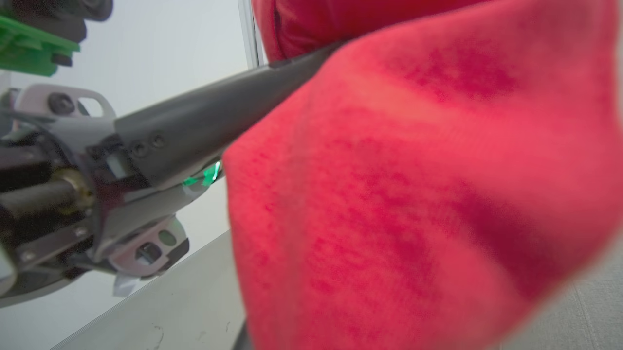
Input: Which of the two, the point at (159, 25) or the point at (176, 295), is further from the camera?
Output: point at (176, 295)
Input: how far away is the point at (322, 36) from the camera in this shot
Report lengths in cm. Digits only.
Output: 8.3
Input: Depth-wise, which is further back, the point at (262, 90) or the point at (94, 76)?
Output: point at (94, 76)
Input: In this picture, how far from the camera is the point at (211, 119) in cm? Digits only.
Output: 8.4
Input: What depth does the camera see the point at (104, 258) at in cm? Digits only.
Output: 8.3
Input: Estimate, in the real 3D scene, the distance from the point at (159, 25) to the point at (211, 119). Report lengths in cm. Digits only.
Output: 74.3
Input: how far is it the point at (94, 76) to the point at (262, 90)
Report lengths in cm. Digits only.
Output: 67.4
